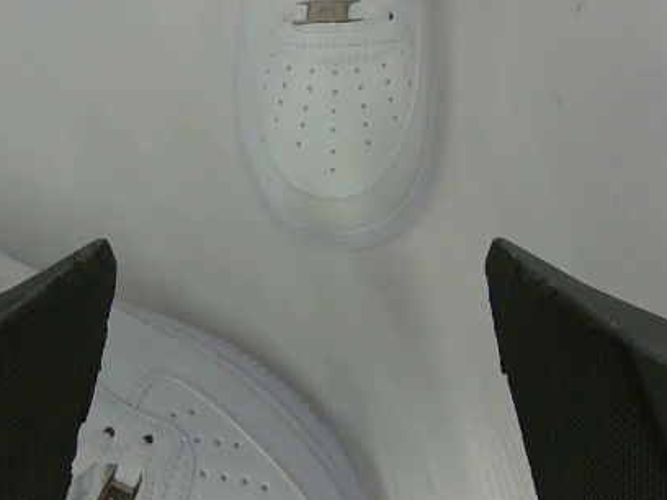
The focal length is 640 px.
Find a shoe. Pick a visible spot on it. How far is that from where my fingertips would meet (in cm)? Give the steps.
Where the fingertips would meet: pixel (297, 259), depth ≈ 14.9 cm
Shoe: pixel (332, 58), depth ≈ 26.0 cm
Ahead = object depth - fingertip depth = 26.0 - 14.9 = 11.1 cm
Right of the fingertips ≈ 1.3 cm
Down from the fingertips ≈ -6.6 cm
Straight-line distance = √(ahead² + right² + down²) = √(11.1² + 1.3² + (-6.6)²) = 13.0 cm
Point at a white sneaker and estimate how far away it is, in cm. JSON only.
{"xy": [231, 471], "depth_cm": 21.7}
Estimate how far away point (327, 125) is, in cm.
25.8
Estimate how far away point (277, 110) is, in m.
0.268
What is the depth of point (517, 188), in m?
0.296
